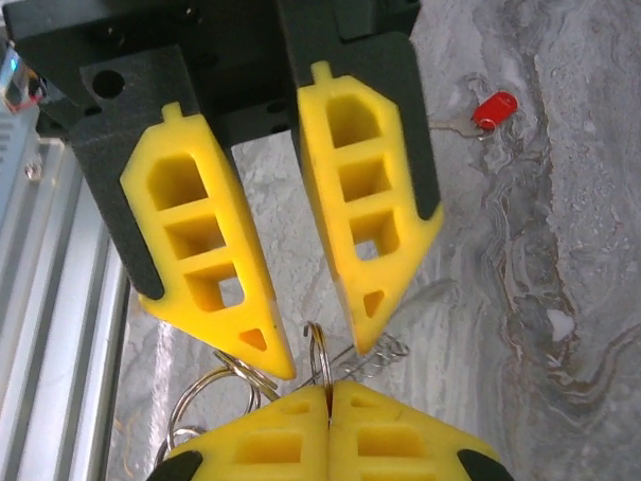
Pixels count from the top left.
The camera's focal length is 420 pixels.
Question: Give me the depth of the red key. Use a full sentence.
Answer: The distance from the camera to the red key is 13.6in.

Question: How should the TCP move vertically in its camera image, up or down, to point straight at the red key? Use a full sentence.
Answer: Per the wrist feed, pointing the jaws at the red key needs a move up.

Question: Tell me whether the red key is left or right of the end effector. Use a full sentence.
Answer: The red key is positioned to the gripper's right.

